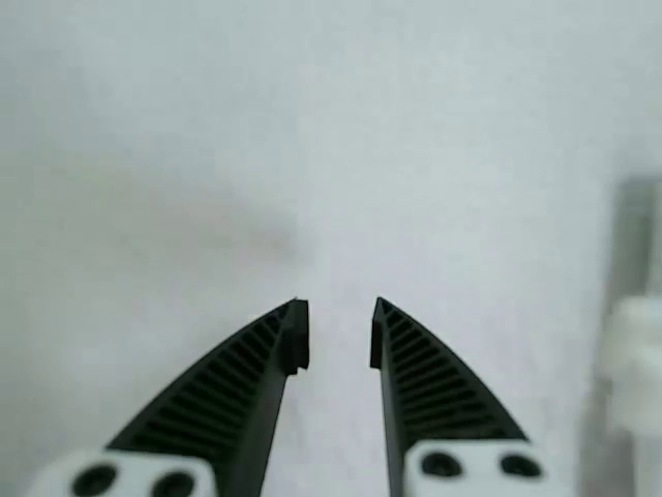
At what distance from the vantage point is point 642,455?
0.164m

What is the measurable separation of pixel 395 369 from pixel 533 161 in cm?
8.8

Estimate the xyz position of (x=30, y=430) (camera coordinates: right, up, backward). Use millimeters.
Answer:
(-103, -63, -161)

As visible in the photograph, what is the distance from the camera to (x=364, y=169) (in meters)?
0.148

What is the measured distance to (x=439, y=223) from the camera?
0.151m

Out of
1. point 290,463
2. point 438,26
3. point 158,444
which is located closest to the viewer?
point 158,444

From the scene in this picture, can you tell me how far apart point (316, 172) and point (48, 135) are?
0.084 metres

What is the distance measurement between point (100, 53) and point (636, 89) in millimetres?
165

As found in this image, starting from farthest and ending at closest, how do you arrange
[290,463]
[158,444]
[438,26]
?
1. [290,463]
2. [438,26]
3. [158,444]

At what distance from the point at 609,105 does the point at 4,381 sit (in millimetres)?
216

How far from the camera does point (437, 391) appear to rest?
92 millimetres

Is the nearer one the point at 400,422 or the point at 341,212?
the point at 400,422

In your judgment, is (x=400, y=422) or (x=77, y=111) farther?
(x=77, y=111)

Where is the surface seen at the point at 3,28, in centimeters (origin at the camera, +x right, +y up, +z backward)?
(-9.9, 6.6, -14.1)

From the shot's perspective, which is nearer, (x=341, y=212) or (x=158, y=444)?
(x=158, y=444)

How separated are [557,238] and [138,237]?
0.135 m

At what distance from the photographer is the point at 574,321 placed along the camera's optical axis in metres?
0.156

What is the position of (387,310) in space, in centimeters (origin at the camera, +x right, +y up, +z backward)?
(1.5, -1.7, -12.3)

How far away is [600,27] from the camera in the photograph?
0.464ft

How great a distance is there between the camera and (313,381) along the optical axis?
159 mm

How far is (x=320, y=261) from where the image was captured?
15.2 centimetres

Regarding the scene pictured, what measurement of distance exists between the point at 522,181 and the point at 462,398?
3.32 inches

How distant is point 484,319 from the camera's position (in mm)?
156
